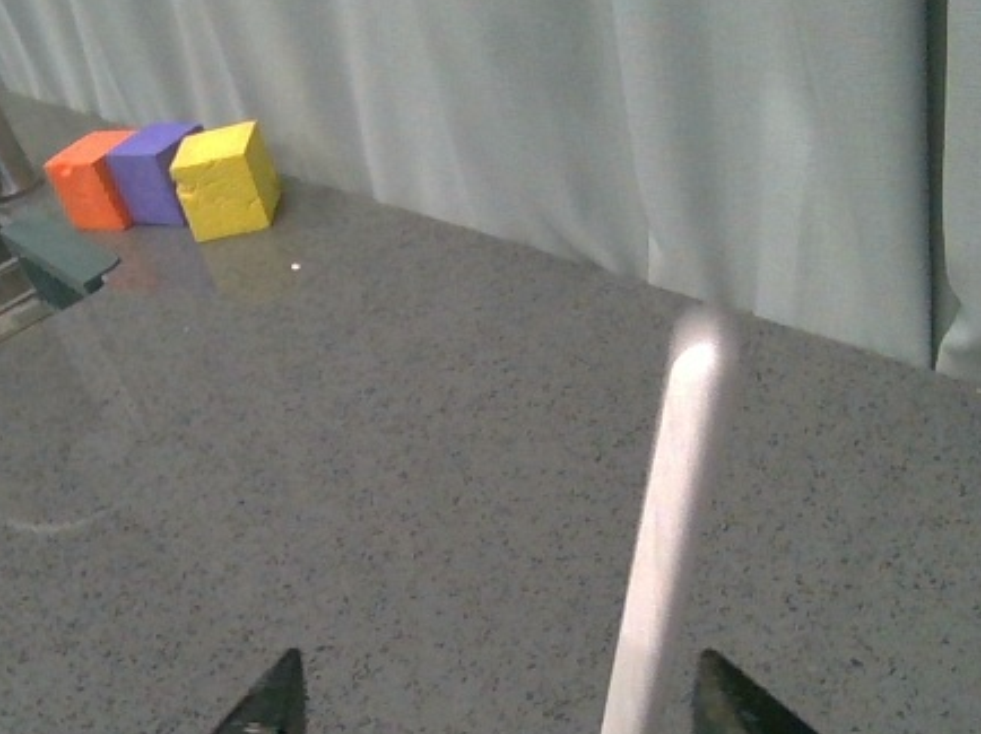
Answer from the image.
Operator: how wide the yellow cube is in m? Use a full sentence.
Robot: The width of the yellow cube is 0.076 metres.
